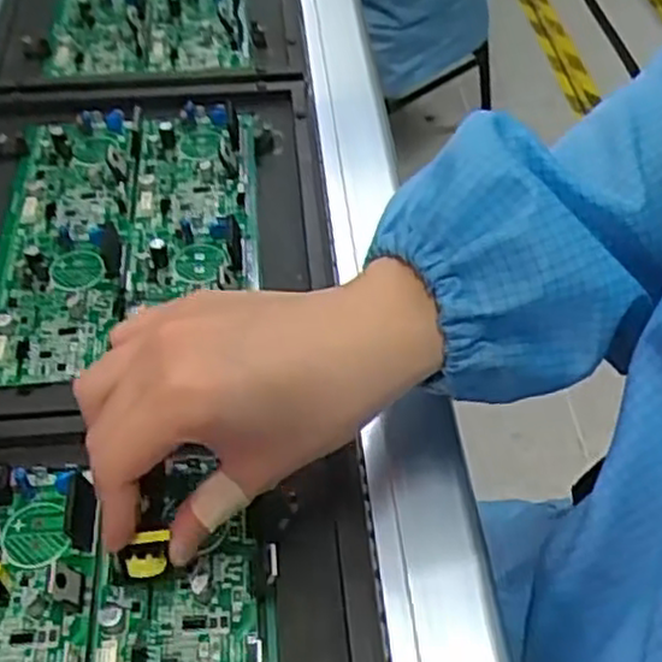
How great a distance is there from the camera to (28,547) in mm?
365

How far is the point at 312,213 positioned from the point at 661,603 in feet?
0.989

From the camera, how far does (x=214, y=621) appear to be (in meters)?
0.345

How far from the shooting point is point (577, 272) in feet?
1.064

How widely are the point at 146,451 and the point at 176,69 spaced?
0.386 m

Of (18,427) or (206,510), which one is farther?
(18,427)

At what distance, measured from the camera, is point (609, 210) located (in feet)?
1.148

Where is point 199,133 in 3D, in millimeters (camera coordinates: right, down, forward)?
(-88, -133, 553)

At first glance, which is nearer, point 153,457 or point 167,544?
point 153,457

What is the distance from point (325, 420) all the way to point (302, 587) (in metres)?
0.083

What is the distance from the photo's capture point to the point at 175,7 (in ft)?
2.132

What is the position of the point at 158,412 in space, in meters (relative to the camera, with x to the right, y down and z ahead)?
(-0.062, 0.029, 0.295)

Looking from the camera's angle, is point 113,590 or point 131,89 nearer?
point 113,590

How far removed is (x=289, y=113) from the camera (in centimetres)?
55.5

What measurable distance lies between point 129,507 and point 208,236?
0.208m

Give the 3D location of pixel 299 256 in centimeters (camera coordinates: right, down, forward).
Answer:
(-1.9, -4.3, 48.3)

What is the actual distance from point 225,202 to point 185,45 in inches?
7.46

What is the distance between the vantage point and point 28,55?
60.0 centimetres

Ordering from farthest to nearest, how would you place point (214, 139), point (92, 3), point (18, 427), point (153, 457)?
point (92, 3), point (214, 139), point (18, 427), point (153, 457)

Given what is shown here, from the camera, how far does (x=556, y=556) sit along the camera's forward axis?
0.360m

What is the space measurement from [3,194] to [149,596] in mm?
292

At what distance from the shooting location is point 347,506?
380 mm

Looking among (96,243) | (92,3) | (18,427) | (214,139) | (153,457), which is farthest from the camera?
(92,3)
